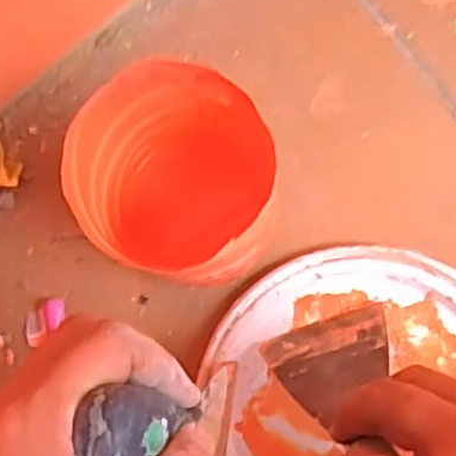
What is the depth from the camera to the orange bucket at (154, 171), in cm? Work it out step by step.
Opposite edges: (167, 57), (167, 278)
True size across the line of sight ≈ 11.0 cm
Size in the image = 278 − 57 = 221 px
Focal length ≈ 760 px
Depth = focal length × true size ÷ size in the image = 760 × 11.0 ÷ 221 = 37.8 cm
